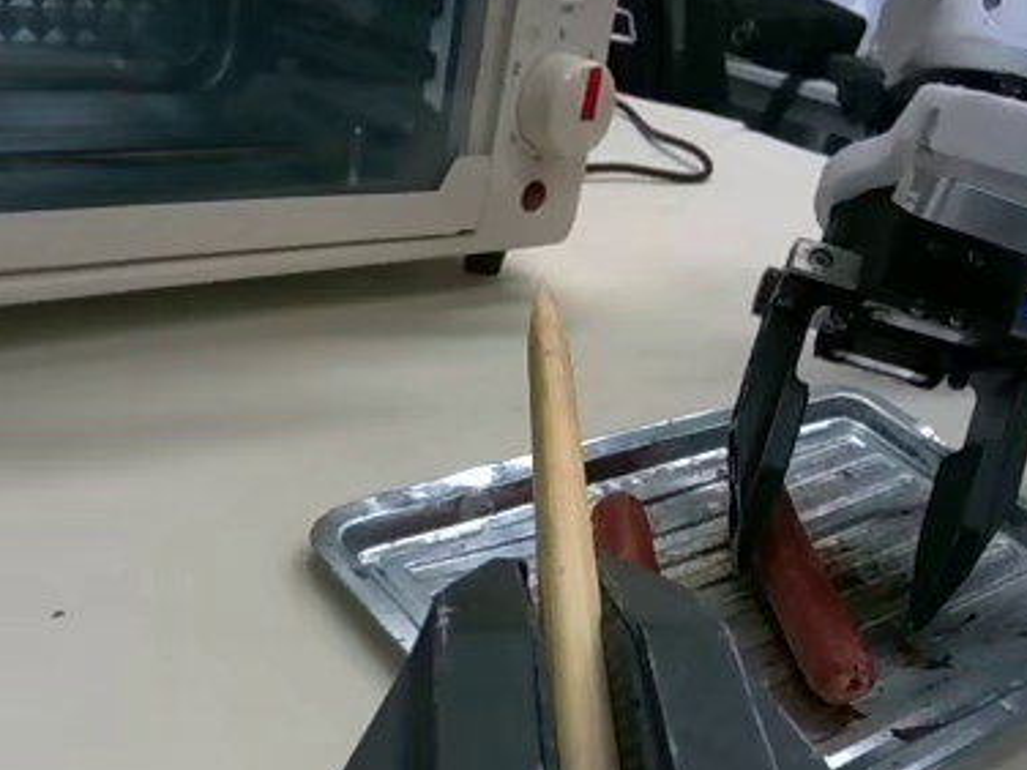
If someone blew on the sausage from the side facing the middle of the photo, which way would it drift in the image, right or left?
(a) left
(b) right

b

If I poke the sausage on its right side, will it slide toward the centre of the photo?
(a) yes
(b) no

a

